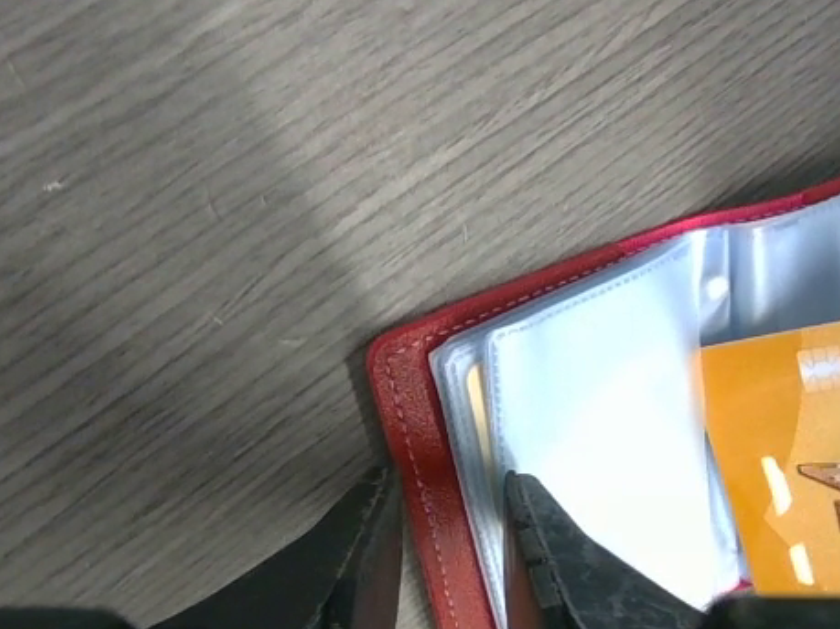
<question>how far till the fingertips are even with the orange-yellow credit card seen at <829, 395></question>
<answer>2.6 cm.</answer>
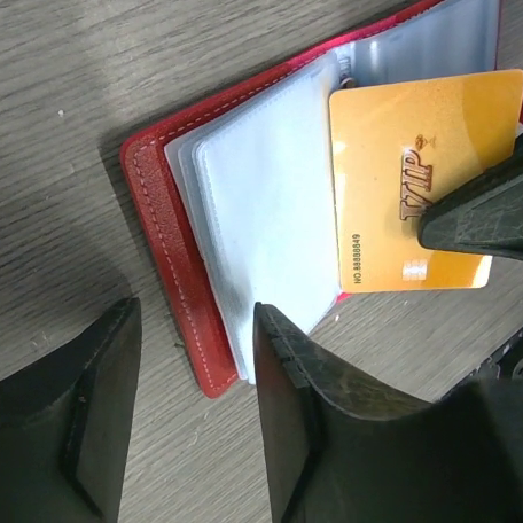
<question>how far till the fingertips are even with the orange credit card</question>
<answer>4.5 cm.</answer>
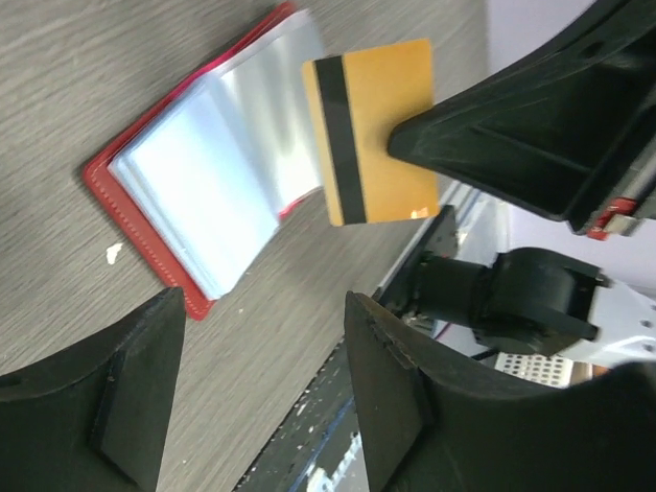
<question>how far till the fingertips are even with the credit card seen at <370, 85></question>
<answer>9.3 cm.</answer>
